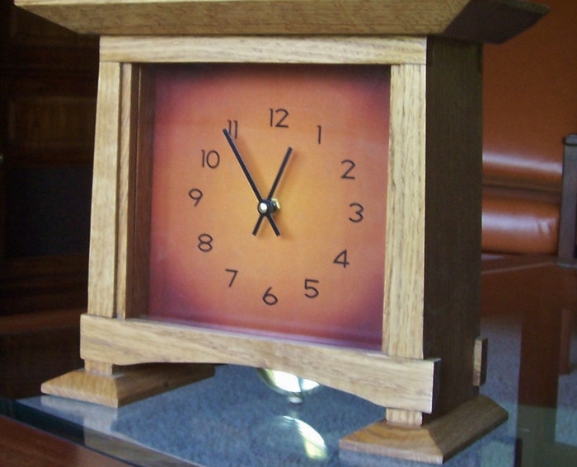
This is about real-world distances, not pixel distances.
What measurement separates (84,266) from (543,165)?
1.21 m

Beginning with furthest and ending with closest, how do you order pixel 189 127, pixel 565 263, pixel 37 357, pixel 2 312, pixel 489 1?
pixel 2 312
pixel 565 263
pixel 37 357
pixel 189 127
pixel 489 1

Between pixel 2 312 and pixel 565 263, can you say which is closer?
pixel 565 263

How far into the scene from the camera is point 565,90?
2374 mm

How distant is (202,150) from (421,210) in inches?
5.2

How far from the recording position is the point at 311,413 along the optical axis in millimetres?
514

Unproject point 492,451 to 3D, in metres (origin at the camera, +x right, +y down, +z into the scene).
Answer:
(0.09, 0.10, 0.46)

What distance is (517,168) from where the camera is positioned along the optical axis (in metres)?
2.36

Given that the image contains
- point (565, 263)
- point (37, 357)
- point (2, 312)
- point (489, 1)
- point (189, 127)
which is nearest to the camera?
point (489, 1)

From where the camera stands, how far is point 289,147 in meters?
0.50

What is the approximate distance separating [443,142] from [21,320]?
1.37 ft

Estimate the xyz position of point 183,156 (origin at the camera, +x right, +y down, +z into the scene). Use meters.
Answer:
(-0.06, -0.04, 0.54)

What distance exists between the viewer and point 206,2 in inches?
18.6

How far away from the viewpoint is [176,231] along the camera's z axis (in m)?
0.54

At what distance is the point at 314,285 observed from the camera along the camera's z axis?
50cm

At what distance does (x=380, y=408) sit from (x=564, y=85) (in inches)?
78.4

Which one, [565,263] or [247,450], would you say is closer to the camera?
[247,450]

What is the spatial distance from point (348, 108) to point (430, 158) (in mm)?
50

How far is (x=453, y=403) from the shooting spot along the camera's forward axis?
1.61 ft

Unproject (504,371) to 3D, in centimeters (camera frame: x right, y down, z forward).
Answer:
(14, 9, 65)

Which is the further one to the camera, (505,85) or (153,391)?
(505,85)

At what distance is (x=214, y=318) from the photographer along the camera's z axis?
525mm

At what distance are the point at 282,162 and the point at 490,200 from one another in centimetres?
173
